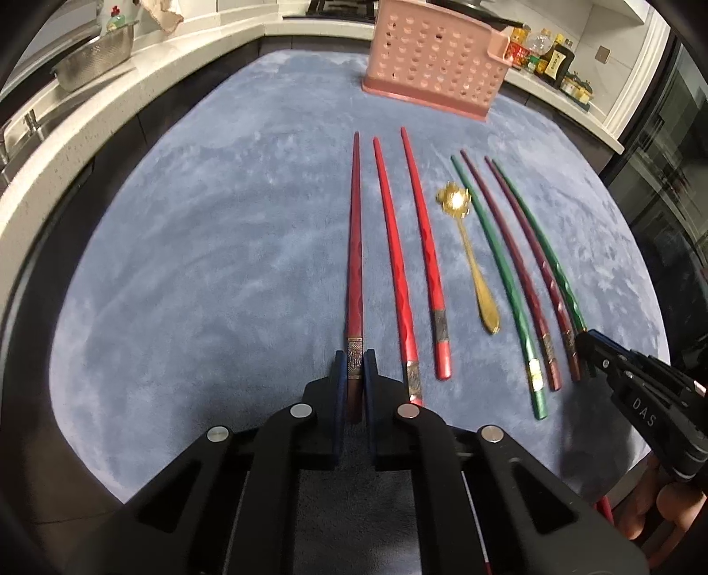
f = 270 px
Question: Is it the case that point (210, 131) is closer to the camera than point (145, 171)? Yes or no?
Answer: No

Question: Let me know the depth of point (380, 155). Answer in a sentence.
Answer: The distance from the camera to point (380, 155) is 21.7cm.

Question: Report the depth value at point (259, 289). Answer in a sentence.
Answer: In camera coordinates, point (259, 289) has a depth of 14.7cm.

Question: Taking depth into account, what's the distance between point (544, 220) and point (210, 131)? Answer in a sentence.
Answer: From point (544, 220) to point (210, 131) it is 35.3cm.

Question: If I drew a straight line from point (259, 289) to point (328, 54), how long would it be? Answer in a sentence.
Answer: The real-world distance between point (259, 289) and point (328, 54) is approximately 52.0cm.

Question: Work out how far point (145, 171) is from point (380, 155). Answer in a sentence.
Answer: A straight line from point (145, 171) to point (380, 155) would be 22.4cm long.

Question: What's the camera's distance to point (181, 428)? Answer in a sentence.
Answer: Looking through the camera, point (181, 428) is about 10.5cm away.

